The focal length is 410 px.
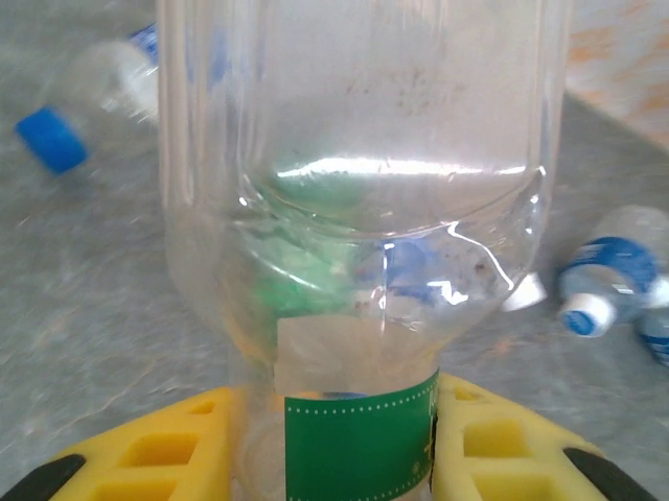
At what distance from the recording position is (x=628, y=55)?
0.50 metres

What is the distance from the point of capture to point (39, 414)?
193mm

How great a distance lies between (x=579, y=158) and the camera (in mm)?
467

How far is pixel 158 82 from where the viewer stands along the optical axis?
0.738 ft

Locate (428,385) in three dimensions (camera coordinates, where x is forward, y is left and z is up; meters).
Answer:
(0.071, -0.017, -0.023)

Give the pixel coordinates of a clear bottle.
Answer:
(355,209)

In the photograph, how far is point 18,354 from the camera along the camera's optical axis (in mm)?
197

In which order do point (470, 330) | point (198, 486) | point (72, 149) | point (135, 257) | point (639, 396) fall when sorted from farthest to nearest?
point (639, 396) > point (470, 330) > point (135, 257) > point (72, 149) > point (198, 486)

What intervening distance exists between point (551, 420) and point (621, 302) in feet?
0.36

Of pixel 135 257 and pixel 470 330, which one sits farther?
pixel 470 330

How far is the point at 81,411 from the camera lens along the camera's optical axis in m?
0.20

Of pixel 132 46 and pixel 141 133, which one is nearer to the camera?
pixel 132 46

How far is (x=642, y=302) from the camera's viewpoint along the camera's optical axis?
0.33 m

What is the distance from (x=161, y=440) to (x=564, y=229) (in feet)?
1.42

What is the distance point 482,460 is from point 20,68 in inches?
12.22

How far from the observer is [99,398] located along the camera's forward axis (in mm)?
205

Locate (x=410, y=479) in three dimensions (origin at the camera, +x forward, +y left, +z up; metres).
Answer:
(0.069, -0.014, -0.039)
